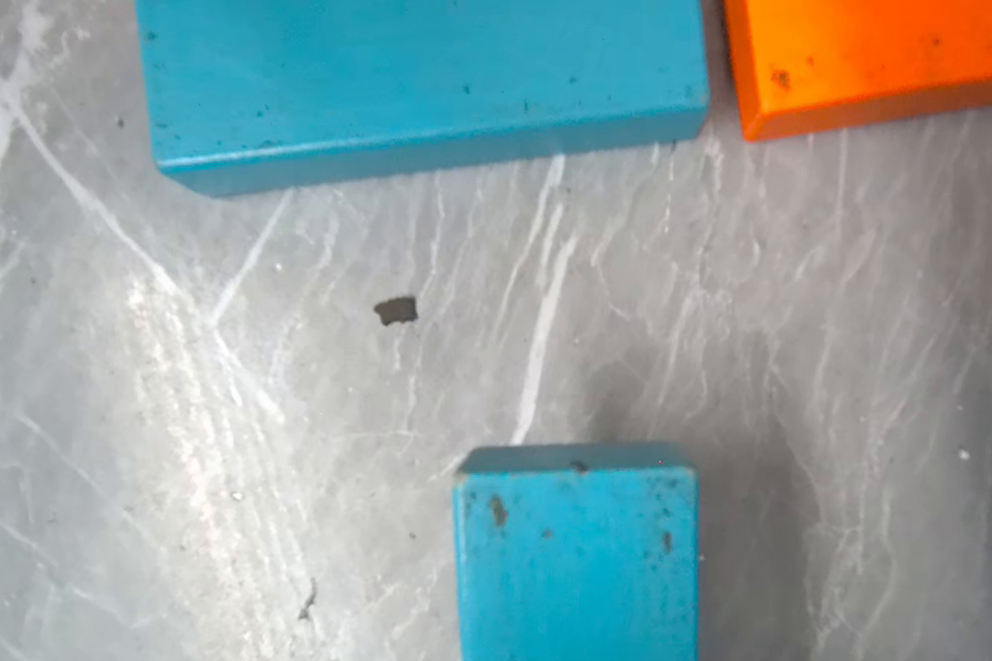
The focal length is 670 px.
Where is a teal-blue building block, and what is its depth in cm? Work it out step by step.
Position in the image: (482, 49)
Opposite edges: (147, 89), (701, 25)
Span in the image = √((701 − 147)² + (89 − 25)²) = 558 px
True span ≈ 8.8 cm
Distance = focal length × true span ÷ span in the image = 670 × 8.8 ÷ 558 = 10.6 cm
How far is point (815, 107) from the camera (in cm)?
10.8
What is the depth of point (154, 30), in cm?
10.5
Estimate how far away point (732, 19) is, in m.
0.116
